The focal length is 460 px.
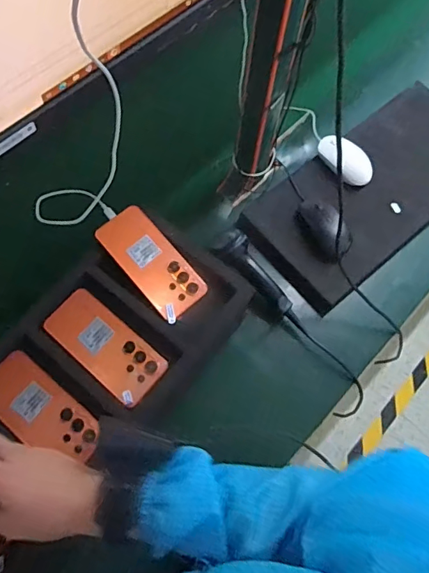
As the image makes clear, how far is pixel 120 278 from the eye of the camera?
2.135 ft

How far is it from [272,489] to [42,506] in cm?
19.9

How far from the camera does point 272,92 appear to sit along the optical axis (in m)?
0.625

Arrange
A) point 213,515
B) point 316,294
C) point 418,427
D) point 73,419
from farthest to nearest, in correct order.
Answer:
point 418,427
point 316,294
point 73,419
point 213,515

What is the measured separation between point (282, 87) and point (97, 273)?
36.8 centimetres

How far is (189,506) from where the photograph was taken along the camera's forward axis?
0.389 metres

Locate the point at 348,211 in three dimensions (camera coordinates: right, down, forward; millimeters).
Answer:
(235, -133, 824)

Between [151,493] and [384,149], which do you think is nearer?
[151,493]

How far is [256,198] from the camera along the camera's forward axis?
813 mm

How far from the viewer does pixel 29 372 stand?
23.79 inches

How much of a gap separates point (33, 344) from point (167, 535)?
1.082ft

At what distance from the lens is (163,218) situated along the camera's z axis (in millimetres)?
746

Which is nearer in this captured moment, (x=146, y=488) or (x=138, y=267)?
(x=146, y=488)

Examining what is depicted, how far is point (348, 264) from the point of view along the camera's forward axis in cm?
79.6

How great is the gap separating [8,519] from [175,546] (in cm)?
14.5

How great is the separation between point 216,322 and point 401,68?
2.417ft

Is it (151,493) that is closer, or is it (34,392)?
(151,493)

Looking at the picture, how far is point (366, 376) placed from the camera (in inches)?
57.14

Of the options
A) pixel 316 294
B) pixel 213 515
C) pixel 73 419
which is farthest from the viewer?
pixel 316 294

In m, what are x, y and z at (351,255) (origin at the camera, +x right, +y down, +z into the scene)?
(0.232, -0.054, 0.802)

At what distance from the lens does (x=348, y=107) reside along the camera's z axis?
90.5 centimetres

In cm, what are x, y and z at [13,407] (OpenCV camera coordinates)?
(-25.5, 15.2, 58.7)

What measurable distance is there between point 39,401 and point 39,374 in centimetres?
3.3
